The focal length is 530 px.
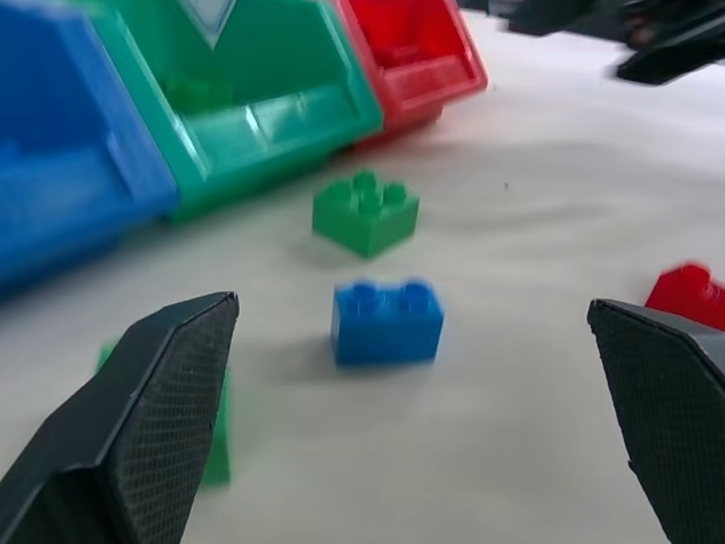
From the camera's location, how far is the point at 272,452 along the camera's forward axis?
13.2 cm

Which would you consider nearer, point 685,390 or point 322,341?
point 685,390

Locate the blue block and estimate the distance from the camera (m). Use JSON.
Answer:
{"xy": [389, 319], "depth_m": 0.153}

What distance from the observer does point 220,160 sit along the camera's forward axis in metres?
0.191

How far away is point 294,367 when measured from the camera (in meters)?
0.158

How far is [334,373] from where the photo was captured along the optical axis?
0.158 metres

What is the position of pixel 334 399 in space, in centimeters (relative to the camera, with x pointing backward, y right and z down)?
(-14.9, -0.8, 3.6)

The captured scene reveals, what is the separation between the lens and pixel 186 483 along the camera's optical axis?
0.248 ft

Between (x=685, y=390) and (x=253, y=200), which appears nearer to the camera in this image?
(x=685, y=390)

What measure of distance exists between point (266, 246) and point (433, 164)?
0.414ft

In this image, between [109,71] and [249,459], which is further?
[109,71]

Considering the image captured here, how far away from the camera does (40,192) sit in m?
0.149

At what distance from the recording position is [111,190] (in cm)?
16.2

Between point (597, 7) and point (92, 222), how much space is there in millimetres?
284

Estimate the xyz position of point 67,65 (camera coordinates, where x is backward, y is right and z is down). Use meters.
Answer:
(-0.177, -0.098, -0.069)

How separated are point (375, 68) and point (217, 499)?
0.715 ft

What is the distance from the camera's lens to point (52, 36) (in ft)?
0.584

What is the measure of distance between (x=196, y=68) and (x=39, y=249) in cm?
20.8
